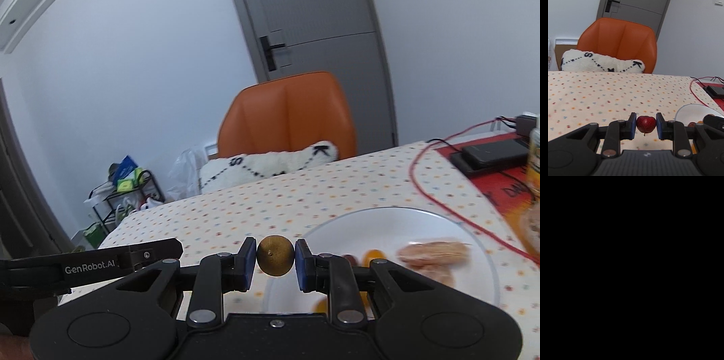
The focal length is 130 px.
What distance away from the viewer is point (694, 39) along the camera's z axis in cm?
109.0

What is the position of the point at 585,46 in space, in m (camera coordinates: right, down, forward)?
(-0.295, -0.237, 0.666)

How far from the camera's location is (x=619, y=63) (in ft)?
2.217

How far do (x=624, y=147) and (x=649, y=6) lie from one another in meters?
1.660

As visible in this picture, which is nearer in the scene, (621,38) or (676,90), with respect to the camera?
(676,90)

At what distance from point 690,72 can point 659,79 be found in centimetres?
82.1

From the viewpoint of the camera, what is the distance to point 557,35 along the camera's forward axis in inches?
48.81

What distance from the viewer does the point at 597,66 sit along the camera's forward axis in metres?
0.638

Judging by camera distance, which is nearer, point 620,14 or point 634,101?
point 634,101

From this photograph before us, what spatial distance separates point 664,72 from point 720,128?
1.479 metres

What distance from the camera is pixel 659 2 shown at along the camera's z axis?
4.578 ft

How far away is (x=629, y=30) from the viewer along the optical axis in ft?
2.321

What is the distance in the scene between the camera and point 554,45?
4.016ft

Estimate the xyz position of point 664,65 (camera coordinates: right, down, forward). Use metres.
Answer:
(0.353, -0.286, 1.571)

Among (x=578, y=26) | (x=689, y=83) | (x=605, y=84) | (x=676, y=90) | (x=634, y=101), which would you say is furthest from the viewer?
(x=578, y=26)

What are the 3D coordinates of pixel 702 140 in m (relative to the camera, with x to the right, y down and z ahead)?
(0.042, 0.035, 0.070)

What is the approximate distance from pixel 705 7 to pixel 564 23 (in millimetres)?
1536

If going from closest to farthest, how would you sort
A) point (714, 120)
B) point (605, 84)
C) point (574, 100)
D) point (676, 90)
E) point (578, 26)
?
point (714, 120) → point (574, 100) → point (605, 84) → point (676, 90) → point (578, 26)

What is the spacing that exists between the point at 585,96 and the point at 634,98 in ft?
0.436

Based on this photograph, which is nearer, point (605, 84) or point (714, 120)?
point (714, 120)

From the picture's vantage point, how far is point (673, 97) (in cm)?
39.8

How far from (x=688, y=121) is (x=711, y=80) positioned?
0.563 m

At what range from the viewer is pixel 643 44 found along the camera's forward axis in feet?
2.268
